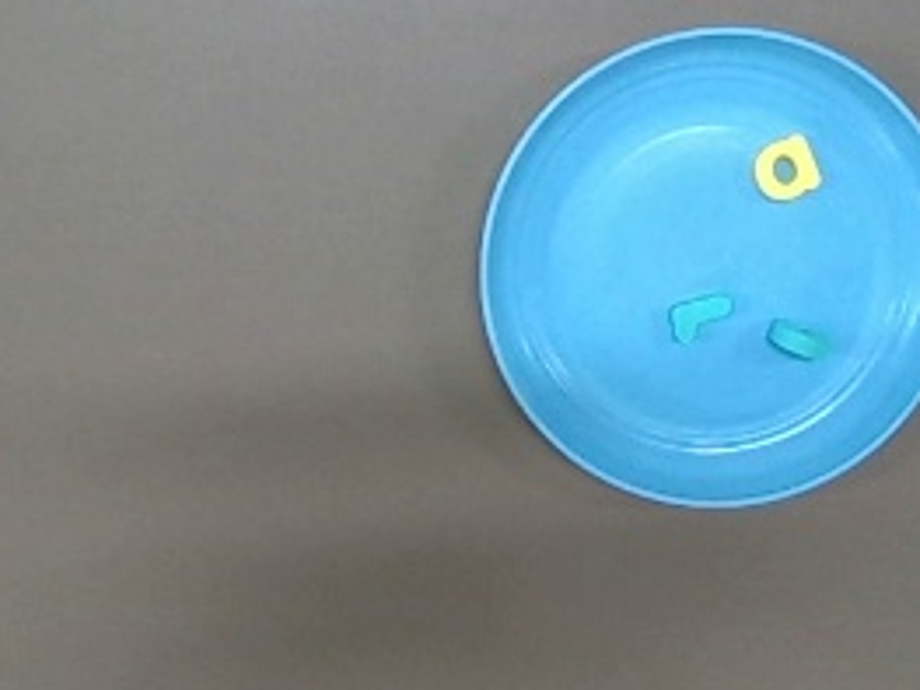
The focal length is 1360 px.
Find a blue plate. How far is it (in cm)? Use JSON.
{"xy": [715, 327], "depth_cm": 57.2}
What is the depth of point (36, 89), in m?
0.567
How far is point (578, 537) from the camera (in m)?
0.594
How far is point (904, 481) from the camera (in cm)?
59.1
